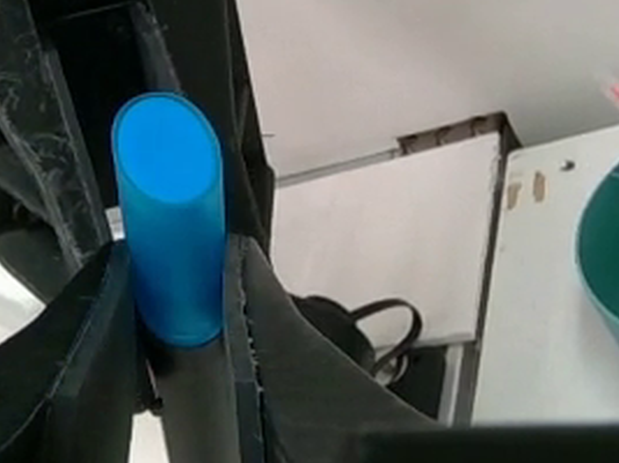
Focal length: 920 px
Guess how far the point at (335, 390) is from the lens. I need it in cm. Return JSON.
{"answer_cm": 8.7}

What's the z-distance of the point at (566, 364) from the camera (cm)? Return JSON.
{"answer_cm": 53.0}

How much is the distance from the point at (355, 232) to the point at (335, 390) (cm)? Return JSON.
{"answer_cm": 62.1}

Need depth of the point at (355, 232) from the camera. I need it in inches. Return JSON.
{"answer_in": 27.8}

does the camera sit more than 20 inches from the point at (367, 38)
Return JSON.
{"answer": true}

